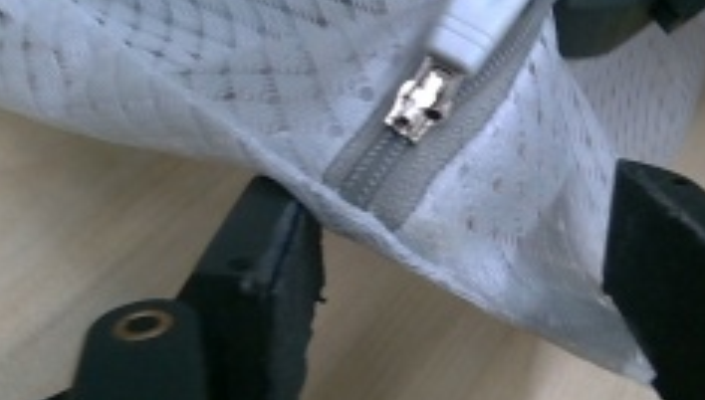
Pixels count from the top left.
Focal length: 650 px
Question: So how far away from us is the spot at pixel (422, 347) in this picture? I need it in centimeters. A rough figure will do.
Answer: 15cm.

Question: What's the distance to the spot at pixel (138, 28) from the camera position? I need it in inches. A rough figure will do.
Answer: 6in.

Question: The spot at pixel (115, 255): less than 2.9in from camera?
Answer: no

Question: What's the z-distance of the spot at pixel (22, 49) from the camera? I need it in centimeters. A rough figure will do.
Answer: Its depth is about 13cm.

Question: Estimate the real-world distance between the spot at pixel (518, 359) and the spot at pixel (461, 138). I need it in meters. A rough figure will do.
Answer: Just about 0.08m.

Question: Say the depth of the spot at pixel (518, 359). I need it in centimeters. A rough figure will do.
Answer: Its depth is about 15cm.

